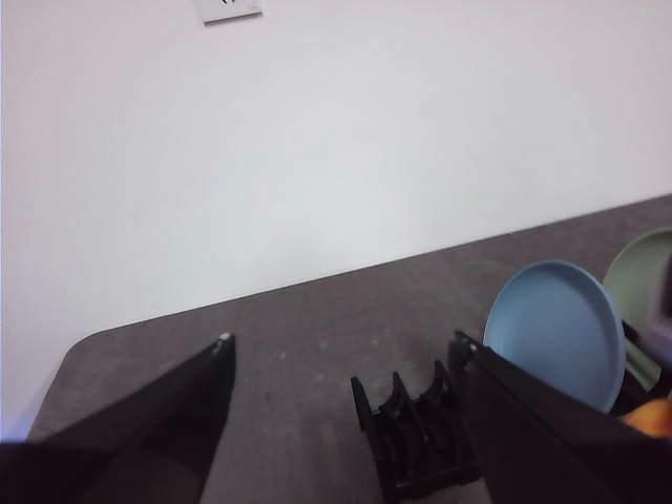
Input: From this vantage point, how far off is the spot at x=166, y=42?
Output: 721mm.
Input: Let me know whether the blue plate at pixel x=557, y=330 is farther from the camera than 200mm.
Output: Yes.
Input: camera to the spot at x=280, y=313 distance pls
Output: 843mm.
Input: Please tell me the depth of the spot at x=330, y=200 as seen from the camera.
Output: 872mm.
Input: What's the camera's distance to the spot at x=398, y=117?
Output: 833mm.
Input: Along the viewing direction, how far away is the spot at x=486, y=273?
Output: 853mm.
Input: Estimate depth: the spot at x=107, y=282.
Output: 854mm.
